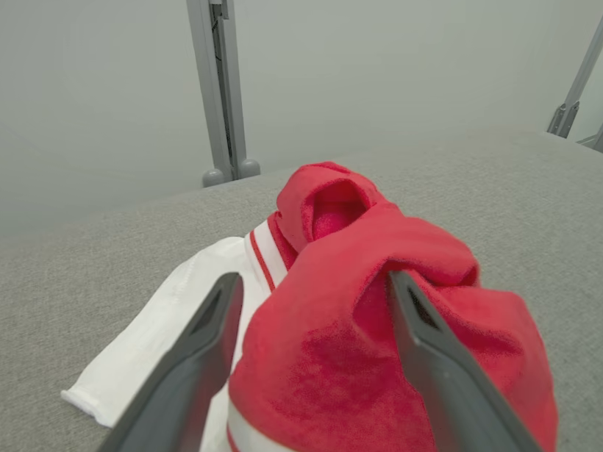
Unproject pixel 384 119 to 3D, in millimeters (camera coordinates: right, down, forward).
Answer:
(186, -236, 807)

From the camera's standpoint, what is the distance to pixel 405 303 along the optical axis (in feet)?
0.284

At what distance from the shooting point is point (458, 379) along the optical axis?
0.064 m

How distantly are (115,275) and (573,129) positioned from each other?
1302 millimetres

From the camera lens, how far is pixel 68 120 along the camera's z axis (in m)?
0.534

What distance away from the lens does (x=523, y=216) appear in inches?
13.71

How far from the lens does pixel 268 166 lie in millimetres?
743

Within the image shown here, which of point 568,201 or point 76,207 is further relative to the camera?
point 76,207

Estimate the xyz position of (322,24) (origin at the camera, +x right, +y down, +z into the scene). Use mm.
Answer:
(37, -343, 636)

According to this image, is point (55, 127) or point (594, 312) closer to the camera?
point (594, 312)

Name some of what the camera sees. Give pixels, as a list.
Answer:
- garment (332,372)

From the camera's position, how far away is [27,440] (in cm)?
17.2

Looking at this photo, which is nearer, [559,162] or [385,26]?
[559,162]

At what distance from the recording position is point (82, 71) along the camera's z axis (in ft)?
1.684

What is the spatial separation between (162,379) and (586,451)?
0.750ft

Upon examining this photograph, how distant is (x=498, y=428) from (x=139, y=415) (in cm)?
6.2

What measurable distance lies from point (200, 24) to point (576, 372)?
0.613 meters

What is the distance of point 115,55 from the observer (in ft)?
1.712
